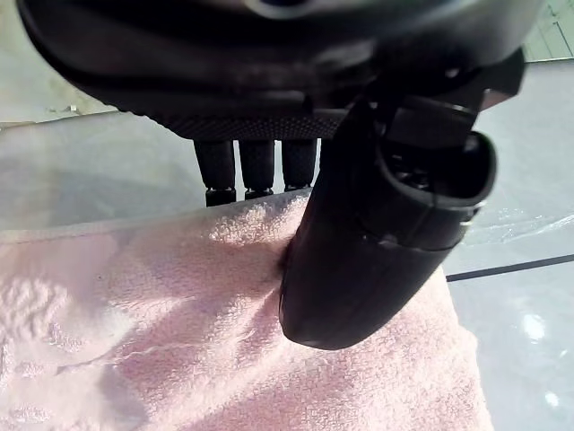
1. Estimate depth: point (28, 100).
25.5 centimetres
2. Estimate depth: point (95, 177).
25.1 centimetres
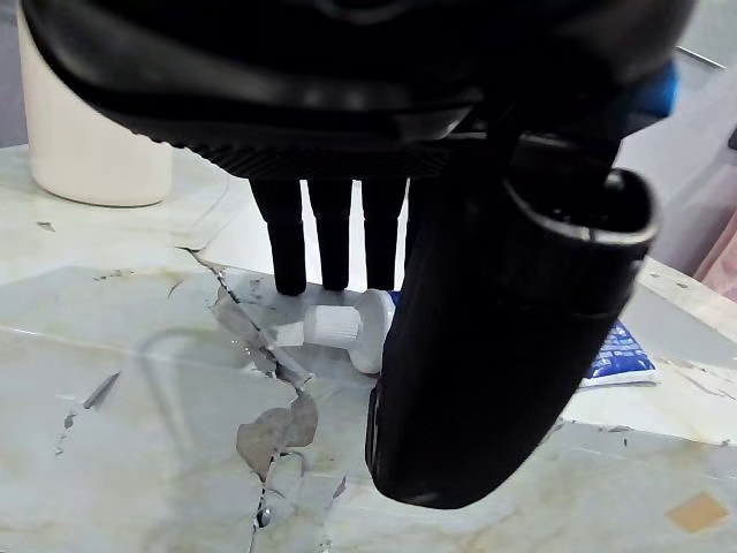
3. Estimate depth: point (89, 366).
11.3 centimetres
4. Estimate depth: point (63, 143).
18.0 centimetres
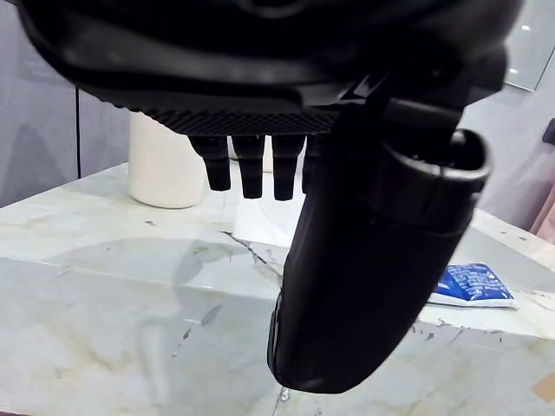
5. Estimate depth: point (159, 291).
15.6 centimetres
6. Estimate depth: point (168, 334).
16.6 centimetres
